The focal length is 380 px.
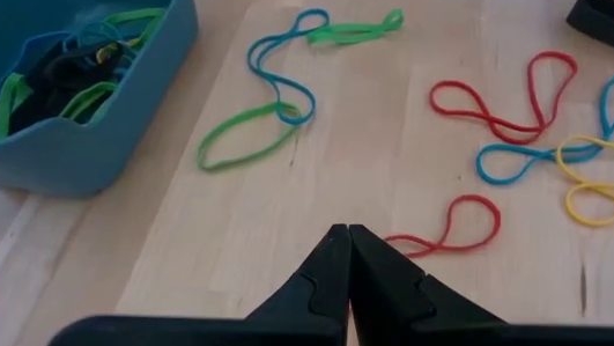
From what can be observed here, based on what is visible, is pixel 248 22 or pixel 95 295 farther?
pixel 248 22

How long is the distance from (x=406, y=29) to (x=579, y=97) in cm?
13.0

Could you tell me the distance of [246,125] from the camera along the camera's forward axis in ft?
0.853

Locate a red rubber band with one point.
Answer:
[455, 222]

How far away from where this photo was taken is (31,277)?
0.216 metres

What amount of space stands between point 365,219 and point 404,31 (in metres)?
0.164

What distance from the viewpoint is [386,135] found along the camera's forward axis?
24.7cm

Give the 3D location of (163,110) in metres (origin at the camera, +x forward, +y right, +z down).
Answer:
(0.274, -0.106, -0.046)

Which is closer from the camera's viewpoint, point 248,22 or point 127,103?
point 127,103

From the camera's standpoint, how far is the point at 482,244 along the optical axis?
0.671 feet

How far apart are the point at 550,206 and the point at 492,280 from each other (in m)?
0.059

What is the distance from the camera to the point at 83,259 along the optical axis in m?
0.219

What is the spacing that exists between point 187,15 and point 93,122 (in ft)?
0.387

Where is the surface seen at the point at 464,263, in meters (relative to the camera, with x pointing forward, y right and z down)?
(0.200, 0.084, 0.048)

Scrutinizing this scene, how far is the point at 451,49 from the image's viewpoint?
0.926ft

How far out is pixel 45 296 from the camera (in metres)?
0.210

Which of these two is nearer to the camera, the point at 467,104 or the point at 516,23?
the point at 467,104

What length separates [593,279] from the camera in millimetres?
191
